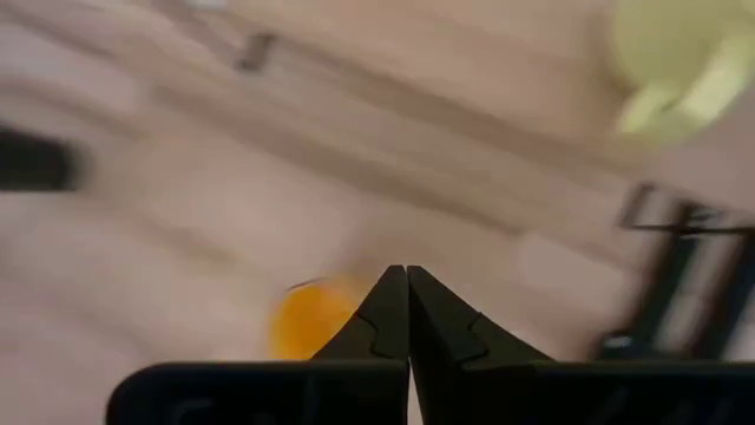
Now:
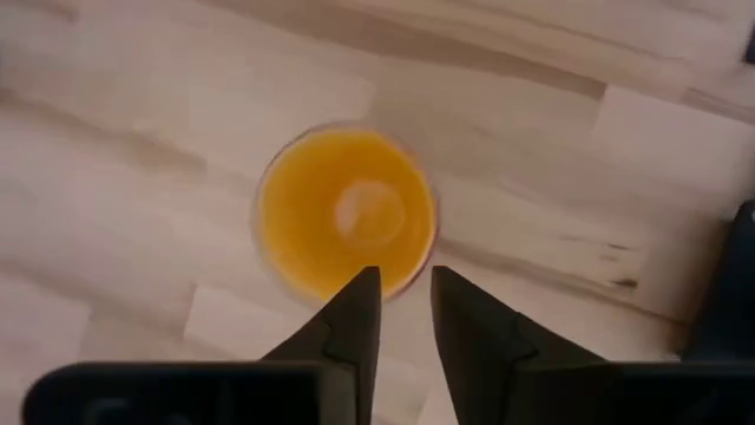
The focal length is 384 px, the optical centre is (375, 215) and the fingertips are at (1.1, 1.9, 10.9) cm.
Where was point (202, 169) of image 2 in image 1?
[232, 262]
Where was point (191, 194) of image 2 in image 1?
[223, 279]
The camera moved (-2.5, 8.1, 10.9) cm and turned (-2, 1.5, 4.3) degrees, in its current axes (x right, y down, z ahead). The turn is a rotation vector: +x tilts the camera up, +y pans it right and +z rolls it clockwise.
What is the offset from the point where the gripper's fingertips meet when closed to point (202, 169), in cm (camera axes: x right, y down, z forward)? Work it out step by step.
In image 1: (232, 262)
Lens distortion: small
With the camera's turn undone = (232, 262) rotated by (2, -1.5, -4.3) degrees = (225, 260)
Disparity in y = 260 - 169 = 91 px
Pixels from centre = 260 - 215 = 45 px
Depth = (focal length * move down - pixels from centre * move ahead) / disparity = (384 * 8.1 - 45 * 10.9) / 91 = (3110.4 - 490.5) / 91 = 2619.9 / 91 = 28.8 cm
Right of the camera = (x - centre x) * depth / focal length = (202 - 375) * 28.8 / 384 = -13.0 cm
Down from the camera = (y - centre y) * depth / focal length = (169 - 215) * 28.8 / 384 = -3.4 cm
From the fingertips = (right, down, depth) - fingertips = (-13.0, -3.4, 28.8) - (1.1, 1.9, 10.9) = (-14.1, -5.3, 17.9) cm
Between the fingers? no
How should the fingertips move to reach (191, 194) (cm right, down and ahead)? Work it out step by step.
In image 1: (223, 279)
Lens distortion: small
With the camera's turn undone = (223, 279) rotated by (2, -1.5, -4.3) degrees = (217, 278)
Disparity in y = 278 - 194 = 84 px
Pixels from centre = 278 - 215 = 63 px
Depth = (focal length * move down - pixels from centre * move ahead) / disparity = (384 * 8.1 - 63 * 10.9) / 84 = (3110.4 - 686.7) / 84 = 2423.7 / 84 = 28.9 cm
Right of the camera = (x - centre x) * depth / focal length = (191 - 375) * 28.9 / 384 = -13.8 cm
Down from the camera = (y - centre y) * depth / focal length = (194 - 215) * 28.9 / 384 = -1.6 cm
From the fingertips = (right, down, depth) - fingertips = (-13.8, -1.6, 28.9) - (1.1, 1.9, 10.9) = (-14.9, -3.5, 18.0) cm
Between the fingers? no
